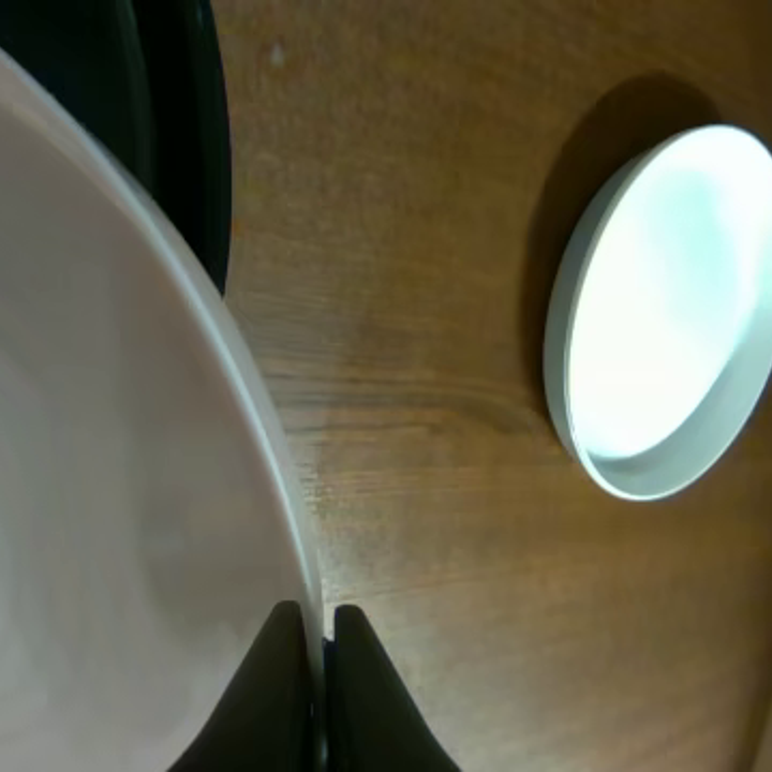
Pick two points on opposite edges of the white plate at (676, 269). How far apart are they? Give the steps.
True size ≈ 18.7 cm
Edge pixels: (608, 490), (729, 127)
Apparent size = sqrt((729 - 608)^2 + (490 - 127)^2) = 383 px
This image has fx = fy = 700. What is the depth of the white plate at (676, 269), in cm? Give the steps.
Depth = focal length * true size / apparent size = 700 * 18.7 / 383 = 34.2 cm
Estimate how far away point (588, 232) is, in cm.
30.6
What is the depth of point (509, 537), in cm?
34.2
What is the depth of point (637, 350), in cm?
36.2
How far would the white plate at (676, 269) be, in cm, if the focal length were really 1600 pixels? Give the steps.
Depth = focal length * true size / apparent size = 1600 * 18.7 / 383 = 78.1 cm
